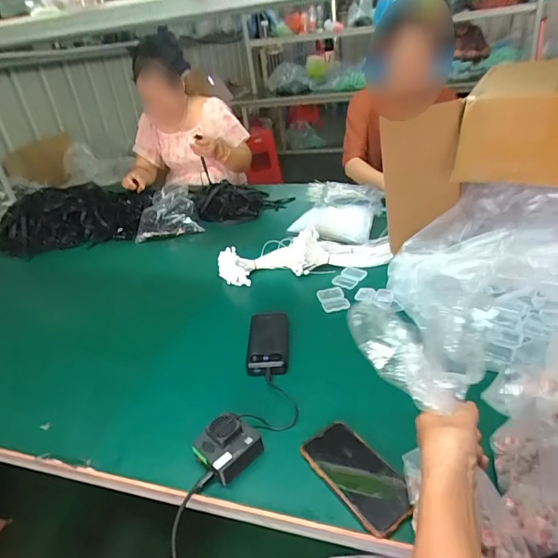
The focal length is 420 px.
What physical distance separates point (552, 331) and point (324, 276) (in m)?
0.476

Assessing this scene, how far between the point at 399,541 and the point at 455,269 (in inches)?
20.89

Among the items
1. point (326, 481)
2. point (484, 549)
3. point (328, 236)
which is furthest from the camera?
point (328, 236)

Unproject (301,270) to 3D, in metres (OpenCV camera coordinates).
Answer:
(0.056, -0.021, 1.019)

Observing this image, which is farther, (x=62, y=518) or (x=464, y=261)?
(x=62, y=518)

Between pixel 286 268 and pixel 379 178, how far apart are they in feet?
2.014

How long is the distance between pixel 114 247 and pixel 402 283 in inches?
35.54

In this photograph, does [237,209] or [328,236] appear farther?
[237,209]

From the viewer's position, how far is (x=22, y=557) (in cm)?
109.0

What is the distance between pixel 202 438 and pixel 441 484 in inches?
14.17

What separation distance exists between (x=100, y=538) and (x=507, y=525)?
116.0cm

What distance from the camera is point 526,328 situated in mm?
747

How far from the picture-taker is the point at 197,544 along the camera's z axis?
1083 millimetres

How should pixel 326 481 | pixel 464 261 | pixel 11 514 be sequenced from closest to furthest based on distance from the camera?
pixel 326 481, pixel 464 261, pixel 11 514

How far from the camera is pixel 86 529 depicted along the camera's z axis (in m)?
1.183

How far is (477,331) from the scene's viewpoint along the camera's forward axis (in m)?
0.750

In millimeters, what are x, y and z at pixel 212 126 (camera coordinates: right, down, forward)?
(-293, -669, 1835)

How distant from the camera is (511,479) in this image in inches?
19.84

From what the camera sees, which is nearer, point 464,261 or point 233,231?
point 464,261

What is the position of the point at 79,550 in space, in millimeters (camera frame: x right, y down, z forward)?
(-549, 748, 1155)

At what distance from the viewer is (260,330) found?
0.823 m

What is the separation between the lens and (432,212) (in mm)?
1141

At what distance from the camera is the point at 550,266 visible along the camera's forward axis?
0.782 m
